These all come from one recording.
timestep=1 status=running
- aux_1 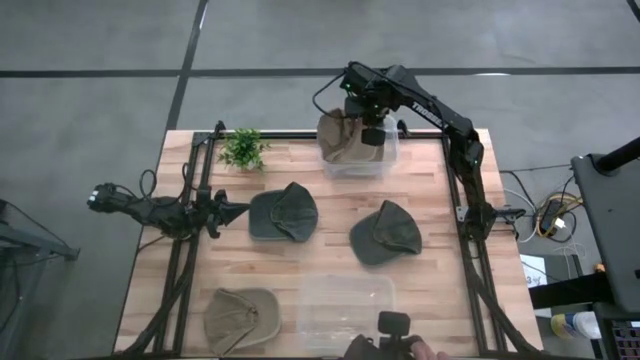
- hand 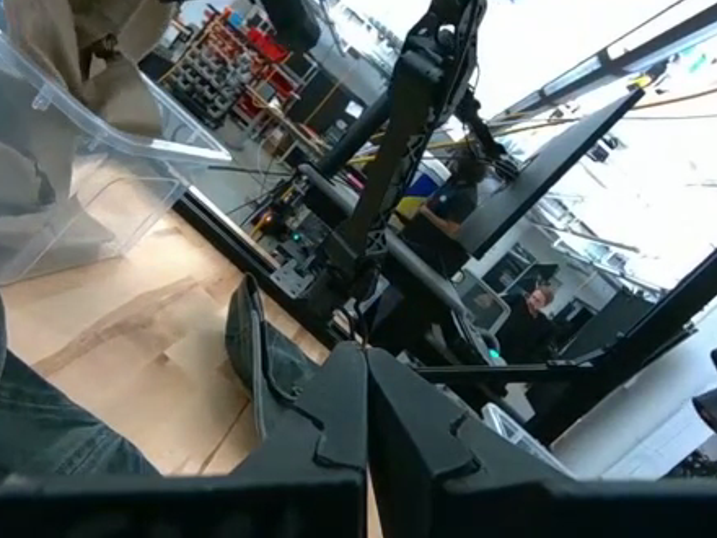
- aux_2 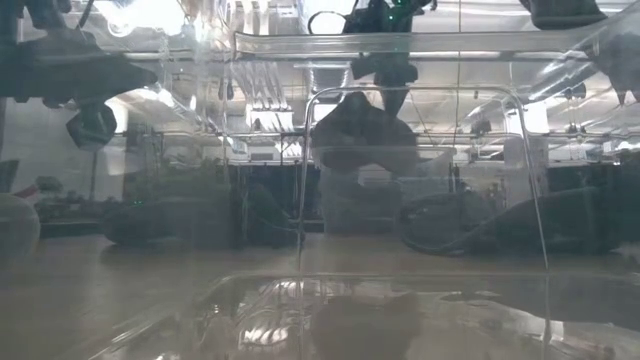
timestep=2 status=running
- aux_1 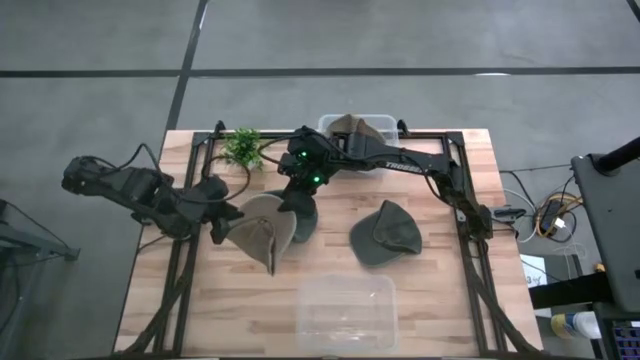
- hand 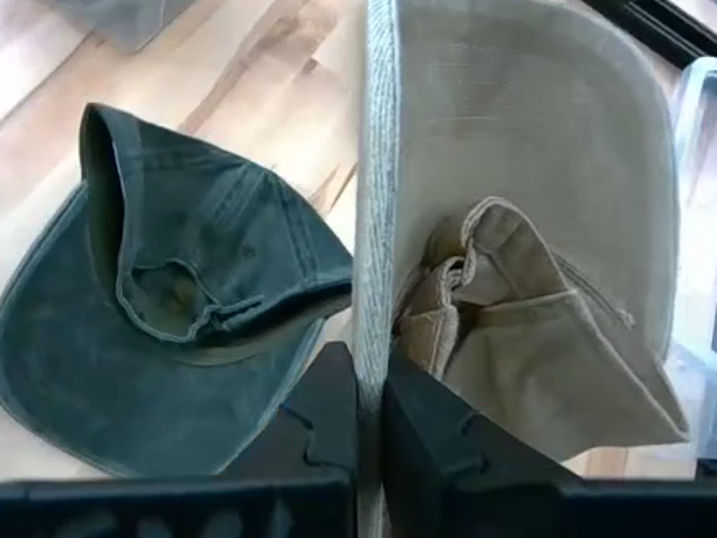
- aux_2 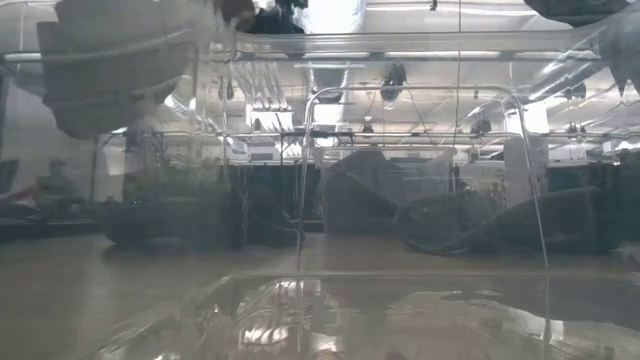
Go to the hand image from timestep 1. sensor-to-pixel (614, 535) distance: 3.8 centimeters.
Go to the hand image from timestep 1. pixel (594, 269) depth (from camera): 392.3 centimeters.
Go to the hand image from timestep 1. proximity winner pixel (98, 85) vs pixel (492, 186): Pixel (98, 85).
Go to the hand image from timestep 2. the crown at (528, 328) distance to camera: 16.0 centimeters.
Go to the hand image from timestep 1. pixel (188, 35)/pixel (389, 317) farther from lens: Pixel (188, 35).
